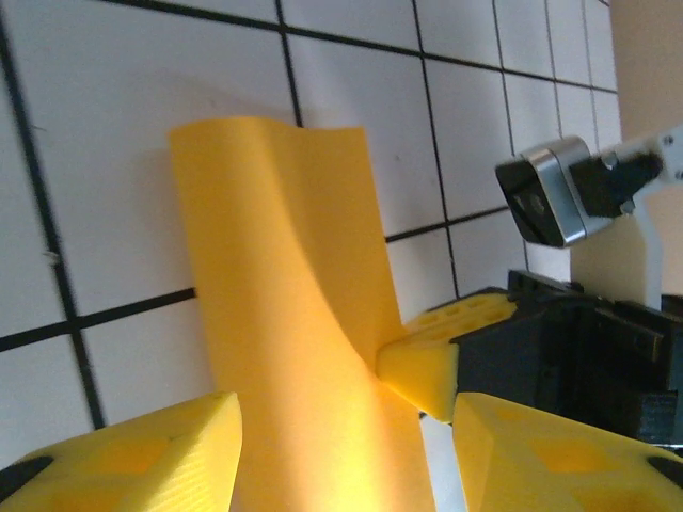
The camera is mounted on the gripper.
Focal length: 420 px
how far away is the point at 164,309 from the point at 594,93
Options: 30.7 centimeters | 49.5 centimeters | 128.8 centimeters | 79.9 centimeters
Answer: 49.5 centimeters
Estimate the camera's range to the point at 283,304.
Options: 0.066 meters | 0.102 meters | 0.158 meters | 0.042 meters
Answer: 0.158 meters
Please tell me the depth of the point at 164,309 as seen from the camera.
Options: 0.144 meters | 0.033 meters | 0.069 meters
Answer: 0.144 meters
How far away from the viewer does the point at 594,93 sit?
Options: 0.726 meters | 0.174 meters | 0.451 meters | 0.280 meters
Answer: 0.451 meters
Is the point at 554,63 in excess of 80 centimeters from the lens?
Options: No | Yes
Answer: No
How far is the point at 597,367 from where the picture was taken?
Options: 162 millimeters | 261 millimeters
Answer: 162 millimeters
